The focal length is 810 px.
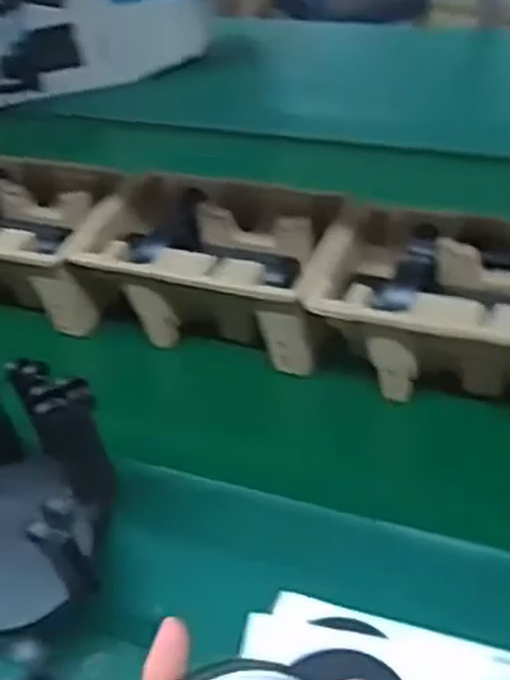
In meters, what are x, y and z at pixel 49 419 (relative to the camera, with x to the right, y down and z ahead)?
(-0.130, 0.050, 0.524)

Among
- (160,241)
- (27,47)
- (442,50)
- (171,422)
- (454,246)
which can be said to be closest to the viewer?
(454,246)

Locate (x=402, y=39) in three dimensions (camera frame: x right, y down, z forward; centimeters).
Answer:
(25.5, -52.4, 137.5)

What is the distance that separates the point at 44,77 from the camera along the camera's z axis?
114.7 cm

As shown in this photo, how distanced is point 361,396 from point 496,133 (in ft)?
3.118

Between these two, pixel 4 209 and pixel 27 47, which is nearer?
pixel 4 209

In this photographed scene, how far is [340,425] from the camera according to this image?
29.17 inches

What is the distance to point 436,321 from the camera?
59.5 centimetres

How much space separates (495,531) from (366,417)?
14.5cm

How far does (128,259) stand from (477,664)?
417 millimetres

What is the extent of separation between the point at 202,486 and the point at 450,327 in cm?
22.3

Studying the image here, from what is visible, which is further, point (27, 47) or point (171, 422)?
point (27, 47)

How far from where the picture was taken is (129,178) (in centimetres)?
80.8

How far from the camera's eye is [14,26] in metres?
1.105

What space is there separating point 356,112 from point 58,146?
20.90 inches

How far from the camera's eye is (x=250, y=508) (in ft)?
2.037

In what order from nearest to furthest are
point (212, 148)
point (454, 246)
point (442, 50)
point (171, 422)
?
1. point (454, 246)
2. point (171, 422)
3. point (442, 50)
4. point (212, 148)

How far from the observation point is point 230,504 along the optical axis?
62.1cm

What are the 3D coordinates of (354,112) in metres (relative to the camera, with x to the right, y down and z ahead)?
(0.181, -0.415, 1.454)

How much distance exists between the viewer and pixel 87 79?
1.154 meters

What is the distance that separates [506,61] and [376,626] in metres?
1.160

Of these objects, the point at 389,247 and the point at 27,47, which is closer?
the point at 389,247

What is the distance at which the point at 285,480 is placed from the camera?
0.769 metres
